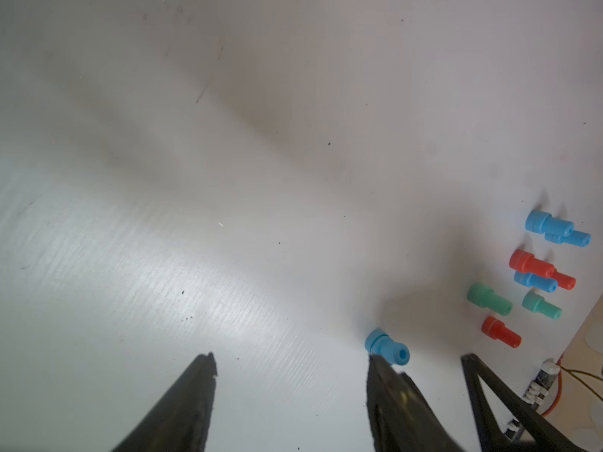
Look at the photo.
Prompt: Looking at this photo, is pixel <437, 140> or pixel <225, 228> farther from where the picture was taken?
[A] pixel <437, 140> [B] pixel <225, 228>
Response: [A] pixel <437, 140>

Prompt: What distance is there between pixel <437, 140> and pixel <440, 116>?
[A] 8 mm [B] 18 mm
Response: [B] 18 mm

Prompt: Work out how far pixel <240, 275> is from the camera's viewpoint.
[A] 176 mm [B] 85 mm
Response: [A] 176 mm

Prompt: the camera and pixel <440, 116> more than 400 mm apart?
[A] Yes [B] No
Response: [B] No

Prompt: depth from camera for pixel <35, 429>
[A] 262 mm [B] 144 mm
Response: [B] 144 mm

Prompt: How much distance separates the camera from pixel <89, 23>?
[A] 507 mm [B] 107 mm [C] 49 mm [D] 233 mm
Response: [B] 107 mm

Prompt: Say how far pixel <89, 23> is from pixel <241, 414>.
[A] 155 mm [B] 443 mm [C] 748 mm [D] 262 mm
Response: [D] 262 mm

